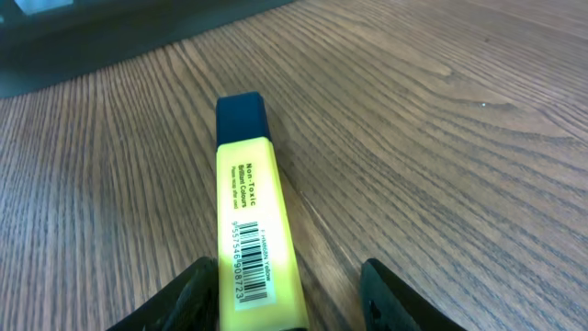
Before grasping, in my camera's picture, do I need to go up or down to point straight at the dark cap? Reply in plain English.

Up.

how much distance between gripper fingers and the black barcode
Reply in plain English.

1.3 centimetres, roughly.

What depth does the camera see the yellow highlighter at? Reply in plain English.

Maybe 8.4 centimetres.

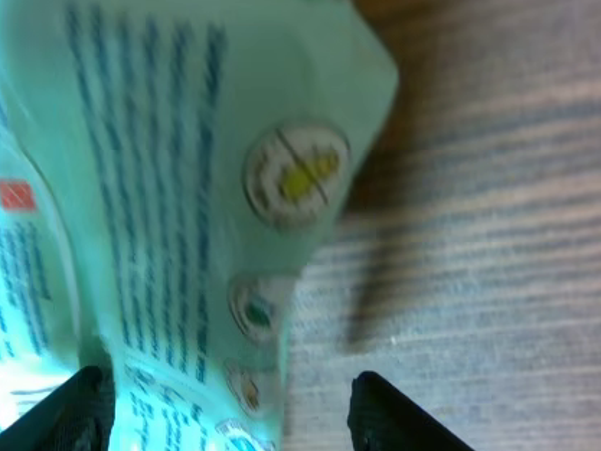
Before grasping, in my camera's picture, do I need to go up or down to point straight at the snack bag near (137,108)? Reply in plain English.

Up.

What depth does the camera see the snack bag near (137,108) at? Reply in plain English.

Maybe 7.3 centimetres.

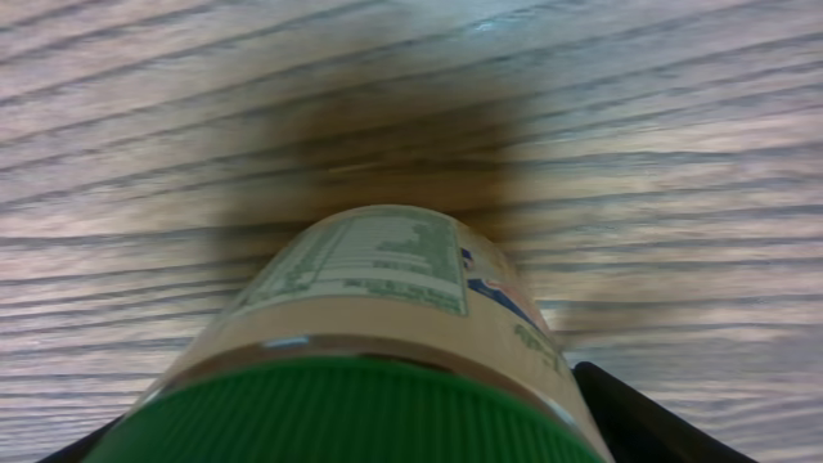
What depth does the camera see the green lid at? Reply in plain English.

Maybe 4.7 centimetres.

